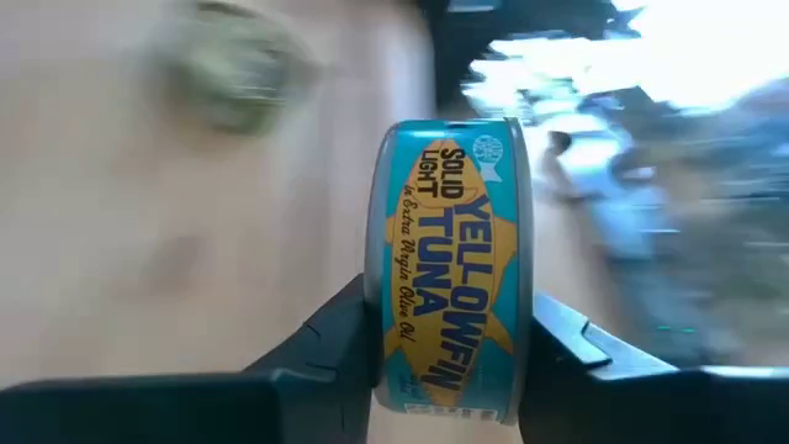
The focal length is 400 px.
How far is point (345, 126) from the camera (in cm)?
33.7
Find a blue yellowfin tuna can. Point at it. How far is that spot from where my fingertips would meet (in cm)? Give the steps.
Where the fingertips would meet: pixel (440, 290), depth ~ 10.9 cm
Blue yellowfin tuna can: pixel (450, 264), depth ~ 7.7 cm
Ahead = object depth - fingertip depth = 7.7 - 10.9 = -3.2 cm
Right of the fingertips ~ -0.1 cm
Down from the fingertips ~ -1.0 cm
Straight-line distance = sqrt(ahead**2 + right**2 + down**2) = sqrt((-3.2)**2 + (-0.1)**2 + (-1.0)**2) = 3.4 cm
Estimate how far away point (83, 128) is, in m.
0.205
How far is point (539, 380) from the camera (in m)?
0.075
